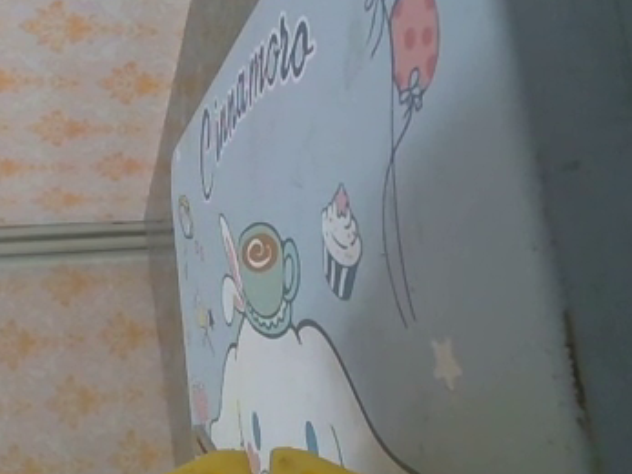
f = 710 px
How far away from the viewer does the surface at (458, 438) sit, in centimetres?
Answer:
Approx. 8.1 cm
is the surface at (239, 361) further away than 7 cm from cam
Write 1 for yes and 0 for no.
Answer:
1
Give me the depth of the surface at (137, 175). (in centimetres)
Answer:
Approx. 77.4 cm
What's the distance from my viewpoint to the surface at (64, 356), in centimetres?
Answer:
Approx. 80.1 cm
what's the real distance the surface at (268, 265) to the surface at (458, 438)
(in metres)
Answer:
Approx. 0.064 m
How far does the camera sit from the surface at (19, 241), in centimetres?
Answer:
Approx. 81.7 cm
